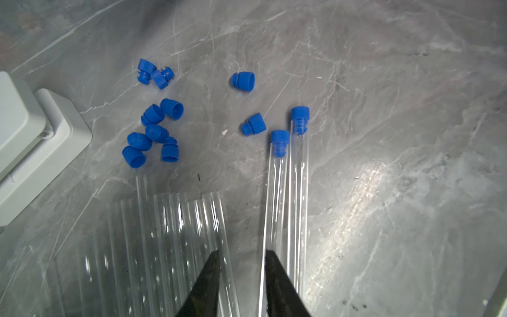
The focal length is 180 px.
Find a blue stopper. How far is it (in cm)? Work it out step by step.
Location: (300, 113)
Edge pixels: (300, 106), (300, 134)
Span in the image = 134 - 106 = 28 px
Physical span ≈ 2.2 cm
Distance from the camera = focal length * physical span / span in the image = 180 * 2.2 / 28 = 14.1 cm
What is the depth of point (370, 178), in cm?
14.7
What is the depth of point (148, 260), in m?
0.166
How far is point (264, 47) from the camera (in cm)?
17.7
